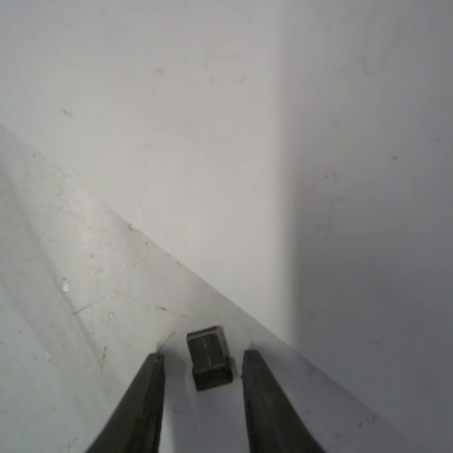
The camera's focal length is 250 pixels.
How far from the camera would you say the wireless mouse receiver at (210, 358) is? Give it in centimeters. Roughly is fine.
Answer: Around 9 cm.
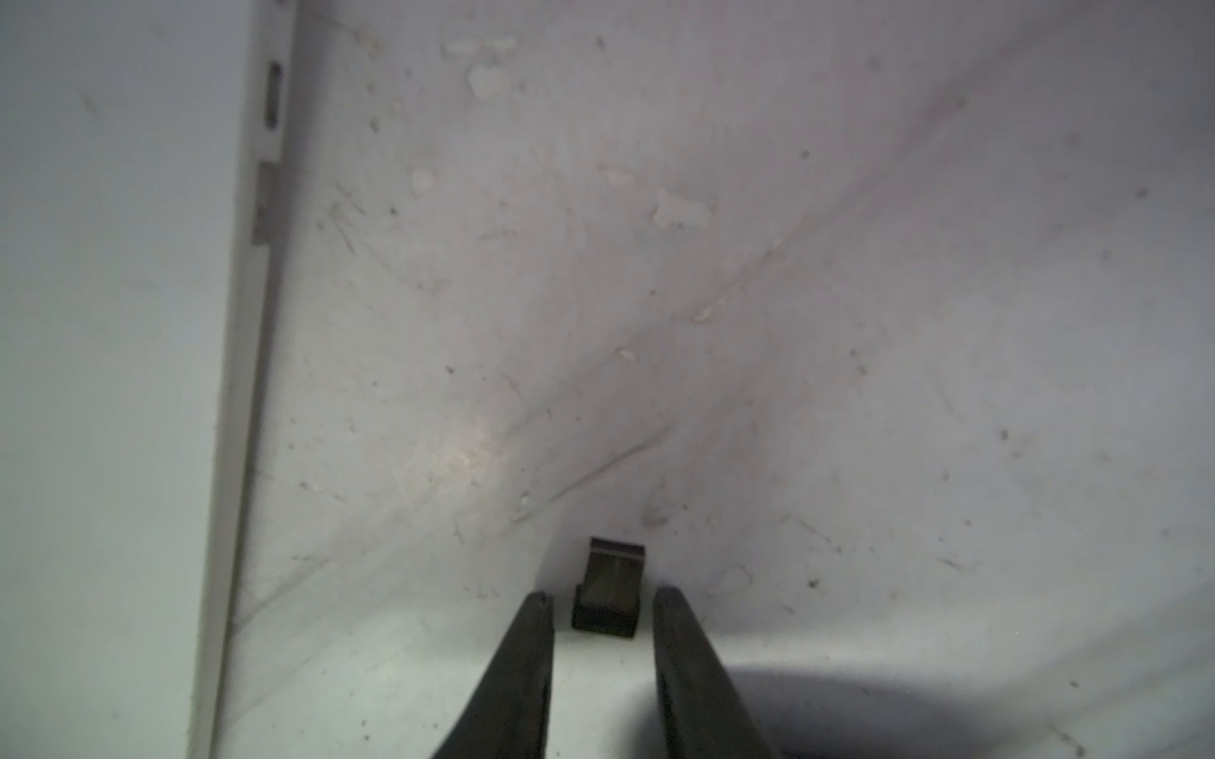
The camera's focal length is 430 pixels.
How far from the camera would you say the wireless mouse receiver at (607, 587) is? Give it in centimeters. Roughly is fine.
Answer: Around 9 cm.
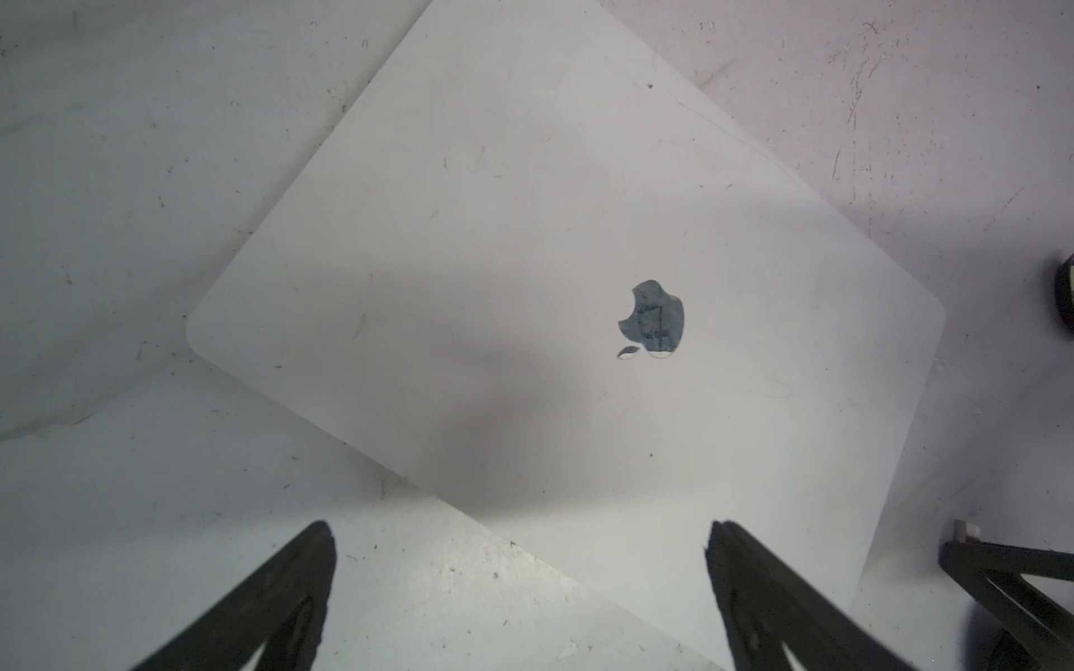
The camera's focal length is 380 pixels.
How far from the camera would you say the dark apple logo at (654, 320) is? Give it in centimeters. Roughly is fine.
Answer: Around 17 cm.
